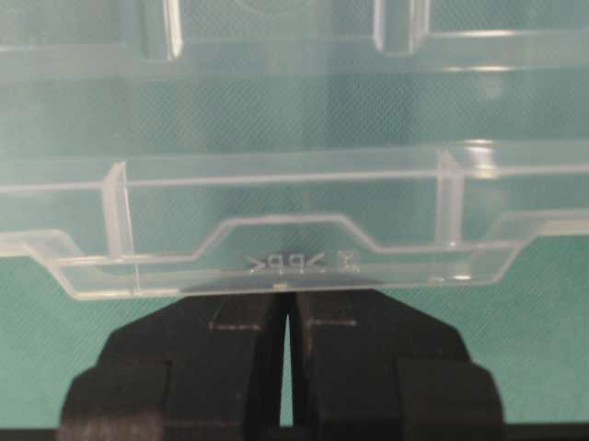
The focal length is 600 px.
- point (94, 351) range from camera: 19 cm
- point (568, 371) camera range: 20 cm
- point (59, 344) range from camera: 19 cm
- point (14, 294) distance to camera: 18 cm
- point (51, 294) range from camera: 19 cm
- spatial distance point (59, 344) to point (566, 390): 17 cm
